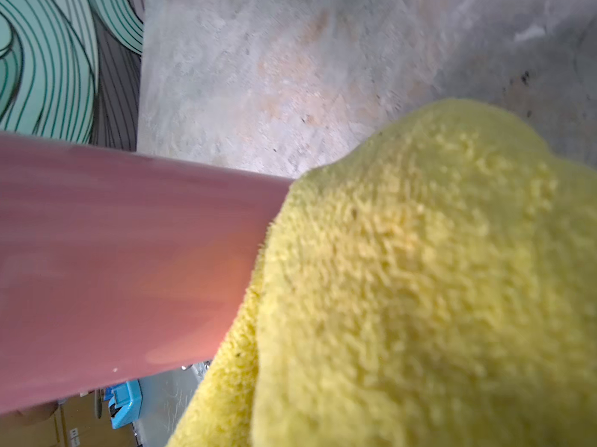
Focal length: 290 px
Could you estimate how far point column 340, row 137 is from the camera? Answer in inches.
7.7
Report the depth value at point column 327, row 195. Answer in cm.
6.0
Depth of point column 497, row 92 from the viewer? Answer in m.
0.117
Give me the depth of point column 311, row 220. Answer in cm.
6.1
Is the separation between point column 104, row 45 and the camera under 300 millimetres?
No.
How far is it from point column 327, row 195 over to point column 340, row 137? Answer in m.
0.145
